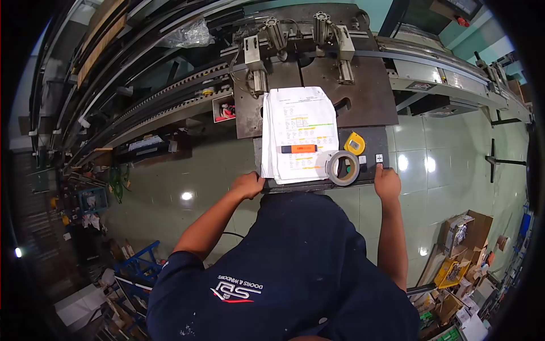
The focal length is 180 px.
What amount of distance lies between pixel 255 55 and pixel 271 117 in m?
0.220

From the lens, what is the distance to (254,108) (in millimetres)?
589

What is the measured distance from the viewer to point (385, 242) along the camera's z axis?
388 mm

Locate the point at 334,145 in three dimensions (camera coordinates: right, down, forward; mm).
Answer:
(197, -84, 544)

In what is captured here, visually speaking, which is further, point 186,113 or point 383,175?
point 186,113

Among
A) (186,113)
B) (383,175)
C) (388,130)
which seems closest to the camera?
(383,175)

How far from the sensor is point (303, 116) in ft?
1.786

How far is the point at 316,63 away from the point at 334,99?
0.159 m

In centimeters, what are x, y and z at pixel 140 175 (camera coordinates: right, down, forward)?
(-188.0, 4.7, 194.6)

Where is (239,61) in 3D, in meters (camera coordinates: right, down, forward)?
(-0.138, -0.446, 0.596)

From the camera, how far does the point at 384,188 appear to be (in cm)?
44.6

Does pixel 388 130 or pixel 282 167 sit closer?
pixel 282 167

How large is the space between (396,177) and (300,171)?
0.316 meters

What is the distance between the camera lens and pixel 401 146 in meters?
1.309

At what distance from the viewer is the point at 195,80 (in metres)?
0.636

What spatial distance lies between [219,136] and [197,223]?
4.233ft

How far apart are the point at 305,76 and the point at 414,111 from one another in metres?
1.041

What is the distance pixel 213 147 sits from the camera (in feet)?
5.324

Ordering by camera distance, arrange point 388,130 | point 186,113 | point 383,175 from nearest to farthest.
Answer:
point 383,175, point 186,113, point 388,130

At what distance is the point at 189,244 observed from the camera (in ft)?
1.184

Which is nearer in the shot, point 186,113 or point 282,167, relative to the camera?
point 282,167

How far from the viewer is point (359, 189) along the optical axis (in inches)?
55.37

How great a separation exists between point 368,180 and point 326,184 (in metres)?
0.158
